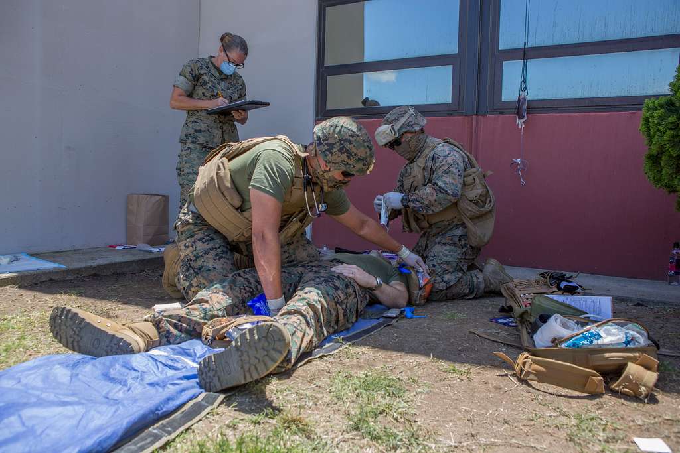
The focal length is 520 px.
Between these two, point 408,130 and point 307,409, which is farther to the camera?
point 408,130

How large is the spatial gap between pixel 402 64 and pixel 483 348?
3.67 m

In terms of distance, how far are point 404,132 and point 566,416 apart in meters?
2.72

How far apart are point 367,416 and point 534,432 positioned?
0.62 metres

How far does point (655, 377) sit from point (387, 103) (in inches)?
162

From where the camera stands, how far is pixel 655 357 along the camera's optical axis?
2.39 metres

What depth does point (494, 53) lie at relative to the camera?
16.9 ft

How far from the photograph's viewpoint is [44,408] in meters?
1.80

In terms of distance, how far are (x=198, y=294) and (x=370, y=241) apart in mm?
1339

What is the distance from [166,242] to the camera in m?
6.23

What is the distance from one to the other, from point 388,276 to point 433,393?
56.0 inches

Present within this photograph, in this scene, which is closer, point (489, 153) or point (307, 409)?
point (307, 409)

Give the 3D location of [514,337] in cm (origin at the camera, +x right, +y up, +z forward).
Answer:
(103, -66, 306)

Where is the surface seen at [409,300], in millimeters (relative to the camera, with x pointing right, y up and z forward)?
(512, -549, 3820)

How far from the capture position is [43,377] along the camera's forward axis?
2.06m

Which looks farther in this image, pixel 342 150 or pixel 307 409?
pixel 342 150

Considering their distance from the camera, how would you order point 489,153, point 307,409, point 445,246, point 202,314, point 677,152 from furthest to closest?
point 489,153 > point 445,246 > point 677,152 > point 202,314 > point 307,409

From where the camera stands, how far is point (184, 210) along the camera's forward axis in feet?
11.5

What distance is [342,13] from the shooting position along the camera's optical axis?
19.6ft

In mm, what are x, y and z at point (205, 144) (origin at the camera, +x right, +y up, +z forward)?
(-1358, 832, 5227)

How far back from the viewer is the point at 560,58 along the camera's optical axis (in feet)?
16.0

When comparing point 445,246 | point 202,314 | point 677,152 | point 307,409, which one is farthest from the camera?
point 445,246

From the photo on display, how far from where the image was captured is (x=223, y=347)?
8.41ft
